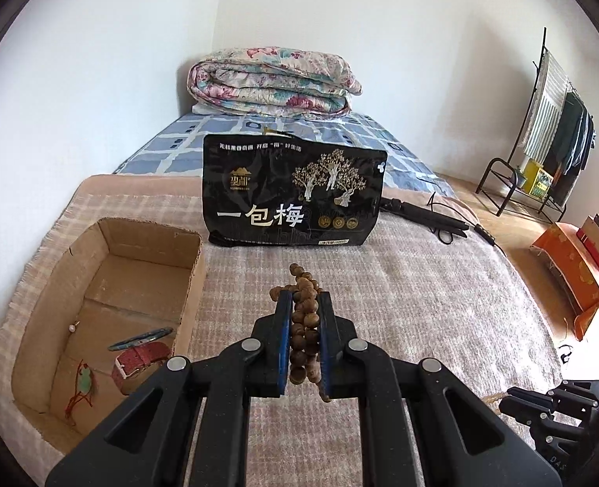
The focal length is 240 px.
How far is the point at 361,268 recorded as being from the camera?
1.092 feet

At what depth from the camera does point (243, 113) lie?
89.6cm

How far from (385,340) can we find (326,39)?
152.6 cm

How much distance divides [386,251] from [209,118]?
86.6 cm

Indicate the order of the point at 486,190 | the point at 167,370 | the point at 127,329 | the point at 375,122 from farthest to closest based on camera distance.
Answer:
the point at 486,190 → the point at 375,122 → the point at 127,329 → the point at 167,370

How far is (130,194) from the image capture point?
0.373 metres

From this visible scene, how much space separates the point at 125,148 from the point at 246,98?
548mm

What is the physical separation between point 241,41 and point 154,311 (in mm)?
1471

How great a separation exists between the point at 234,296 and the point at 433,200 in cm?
51.1

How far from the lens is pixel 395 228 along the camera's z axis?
417 mm

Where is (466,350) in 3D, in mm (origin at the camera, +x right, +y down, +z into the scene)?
(223, 145, 242)

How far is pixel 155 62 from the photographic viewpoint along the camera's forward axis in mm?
519

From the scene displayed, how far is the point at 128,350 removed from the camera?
0.141 m

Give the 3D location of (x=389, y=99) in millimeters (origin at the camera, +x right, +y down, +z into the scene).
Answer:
(596, -954, 1313)

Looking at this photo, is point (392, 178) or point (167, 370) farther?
point (392, 178)

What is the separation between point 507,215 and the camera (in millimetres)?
1435

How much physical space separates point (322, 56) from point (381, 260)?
0.903 m

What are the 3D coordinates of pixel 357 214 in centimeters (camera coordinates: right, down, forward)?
(8.0, -4.0, 32.4)

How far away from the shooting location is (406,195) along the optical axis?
526 millimetres

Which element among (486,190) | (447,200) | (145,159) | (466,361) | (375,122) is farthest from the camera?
(486,190)

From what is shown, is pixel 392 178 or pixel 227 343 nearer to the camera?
pixel 227 343

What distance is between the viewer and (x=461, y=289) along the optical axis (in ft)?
1.062

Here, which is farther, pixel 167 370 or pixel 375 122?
pixel 375 122
